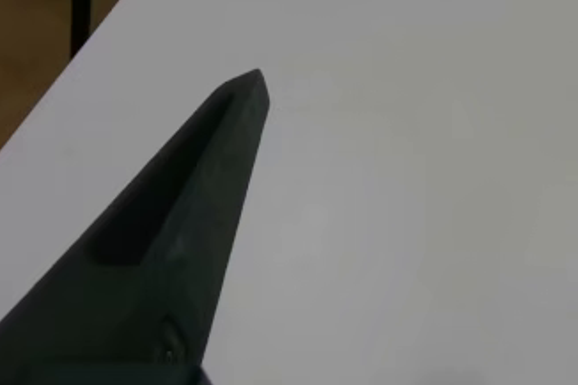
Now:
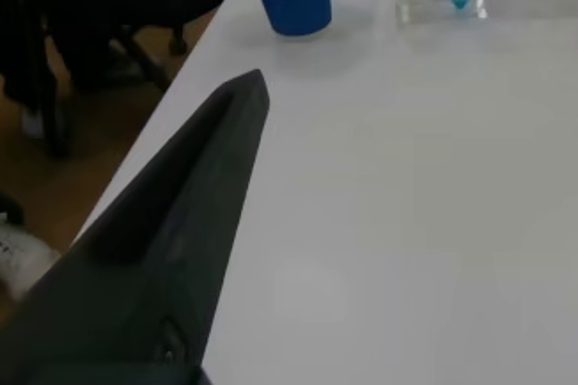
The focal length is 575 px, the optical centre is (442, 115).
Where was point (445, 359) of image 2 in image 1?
[443, 264]
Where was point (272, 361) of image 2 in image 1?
[244, 256]
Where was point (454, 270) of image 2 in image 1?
[457, 171]
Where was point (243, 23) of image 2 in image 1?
out of view
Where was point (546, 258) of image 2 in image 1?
[562, 163]
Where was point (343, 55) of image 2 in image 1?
out of view
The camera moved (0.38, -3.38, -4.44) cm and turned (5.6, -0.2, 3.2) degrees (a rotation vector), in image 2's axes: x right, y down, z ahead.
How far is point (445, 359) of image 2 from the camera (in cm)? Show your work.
Match in image 1: (443, 264)
Lens distortion: small
Corrected for the turn = (443, 264) rotated by (-5.6, 0.2, -3.2) degrees = (455, 325)
Disparity in y = 325 - 359 = -34 px
Pixels from centre = 325 - 115 = 210 px
Depth = (focal length * move down - pixels from centre * move ahead) / disparity = (575 * (-3.38) - 210 * (-4.44)) / (-34) = (-1943.5 - (-932.4)) / (-34) = -1011.1 / (-34) = 29.7 cm
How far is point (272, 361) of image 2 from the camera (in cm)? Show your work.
Match in image 1: (244, 256)
Lens distortion: small
Corrected for the turn = (244, 256) rotated by (-5.6, 0.2, -3.2) degrees = (250, 328)
Disparity in y = 328 - 361 = -33 px
Pixels from centre = 328 - 115 = 213 px
Depth = (focal length * move down - pixels from centre * move ahead) / disparity = (575 * (-3.38) - 213 * (-4.44)) / (-33) = (-1943.5 - (-945.72)) / (-33) = -997.78 / (-33) = 30.2 cm
